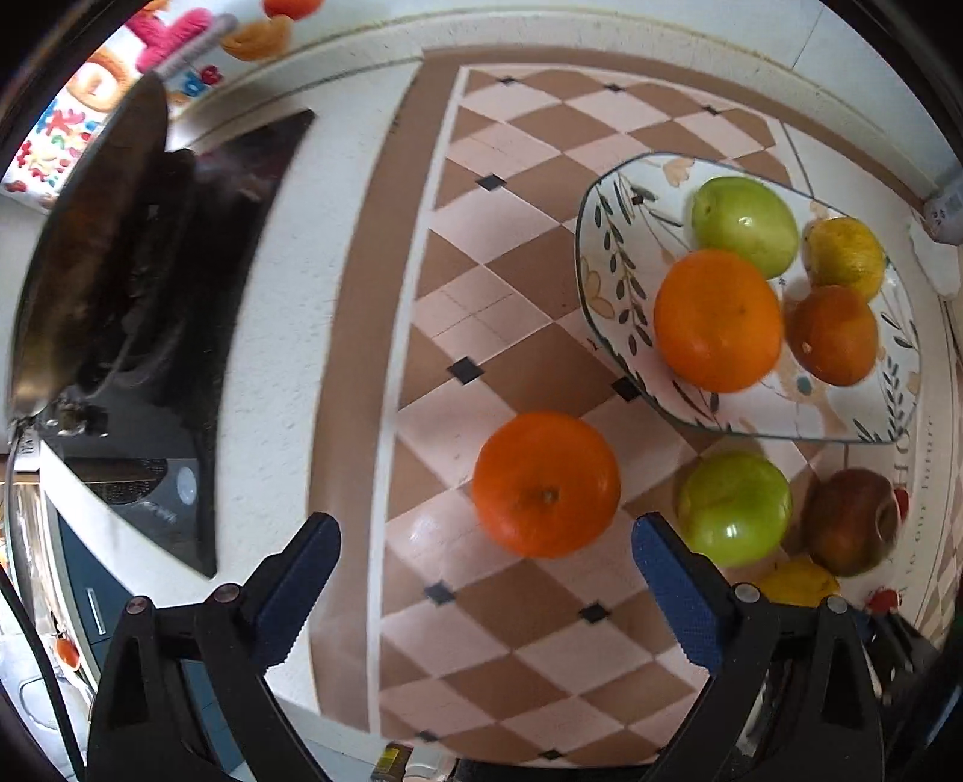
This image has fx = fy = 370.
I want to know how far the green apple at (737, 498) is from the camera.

Depth: 121 millimeters.

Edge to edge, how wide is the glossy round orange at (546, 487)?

I'd put it at 59 millimeters.

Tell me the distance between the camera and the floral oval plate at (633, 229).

Estimated at 169 millimeters.

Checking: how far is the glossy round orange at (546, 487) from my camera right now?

It's 131 millimeters away.

